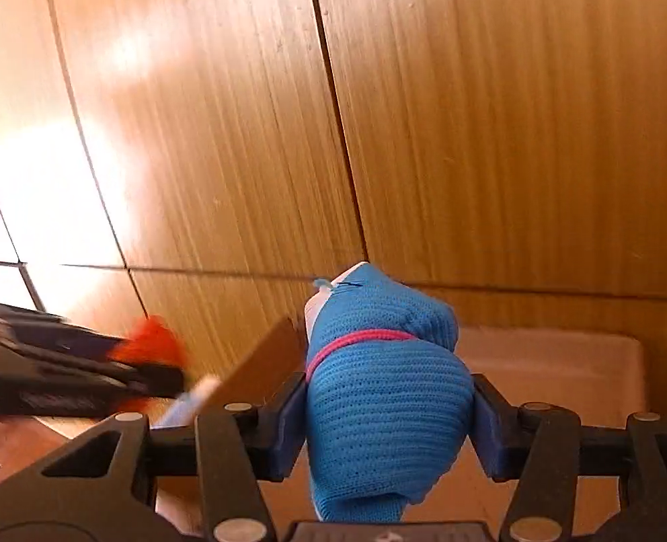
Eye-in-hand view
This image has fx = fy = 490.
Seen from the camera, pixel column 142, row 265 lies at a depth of 68 cm.
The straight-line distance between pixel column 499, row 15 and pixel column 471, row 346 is 32 cm.
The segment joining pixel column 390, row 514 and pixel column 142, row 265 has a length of 64 cm.
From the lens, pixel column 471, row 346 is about 50 cm away.
